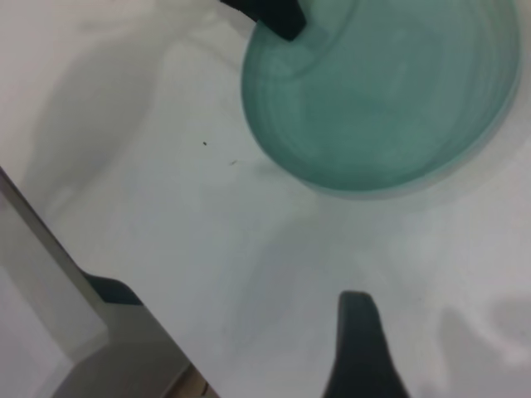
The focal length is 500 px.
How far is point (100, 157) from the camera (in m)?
0.465
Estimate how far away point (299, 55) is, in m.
0.396
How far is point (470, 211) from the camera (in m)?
0.327
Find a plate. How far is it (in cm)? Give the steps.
Pixel: (382, 92)
Opposite edges: (241, 95), (510, 95)
Size in pixels = 510 - 241 = 269 px
Real size ≈ 18.9 cm
Depth = focal length * real size / size in pixels = 500 * 18.9 / 269 = 35.1 cm
